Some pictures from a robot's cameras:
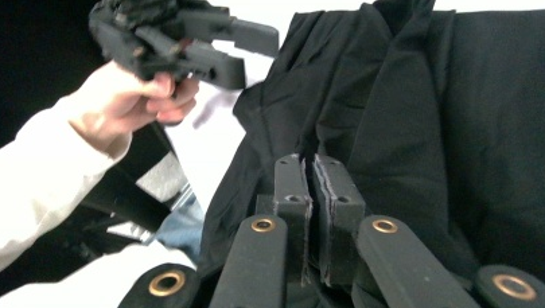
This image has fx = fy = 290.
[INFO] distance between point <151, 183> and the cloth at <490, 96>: 162 cm
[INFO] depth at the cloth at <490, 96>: 14 cm
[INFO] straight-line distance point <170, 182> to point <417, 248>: 149 cm
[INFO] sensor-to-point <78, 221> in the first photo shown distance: 129 cm
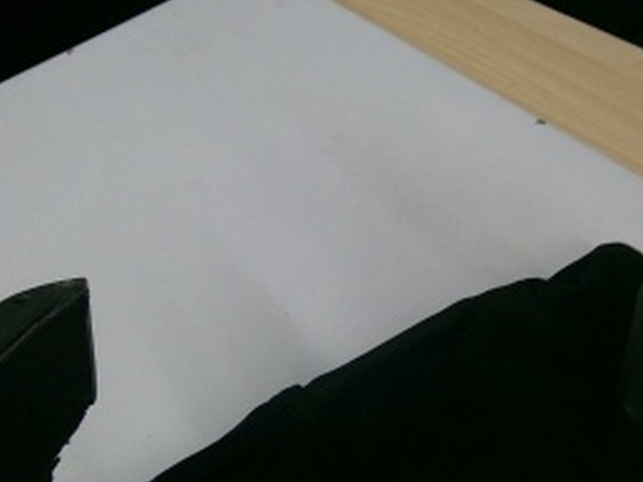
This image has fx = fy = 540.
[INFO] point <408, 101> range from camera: 23 cm
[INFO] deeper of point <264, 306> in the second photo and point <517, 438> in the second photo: Point <264, 306> in the second photo
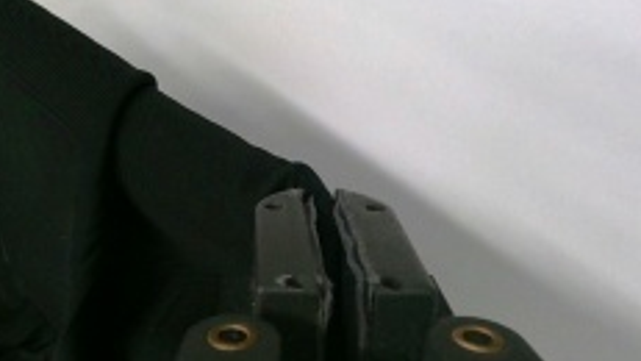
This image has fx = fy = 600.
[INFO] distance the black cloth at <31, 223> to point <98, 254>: 3 cm
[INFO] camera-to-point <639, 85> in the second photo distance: 26 cm
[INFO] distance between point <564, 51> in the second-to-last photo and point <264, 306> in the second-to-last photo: 21 cm
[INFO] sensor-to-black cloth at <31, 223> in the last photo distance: 17 cm
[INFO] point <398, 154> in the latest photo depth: 22 cm
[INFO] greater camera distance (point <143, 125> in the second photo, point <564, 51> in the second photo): Point <564, 51> in the second photo
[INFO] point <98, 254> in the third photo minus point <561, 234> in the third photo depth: -4 cm
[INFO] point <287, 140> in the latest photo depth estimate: 24 cm
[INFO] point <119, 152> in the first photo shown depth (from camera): 28 cm
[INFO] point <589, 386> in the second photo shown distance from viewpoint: 14 cm
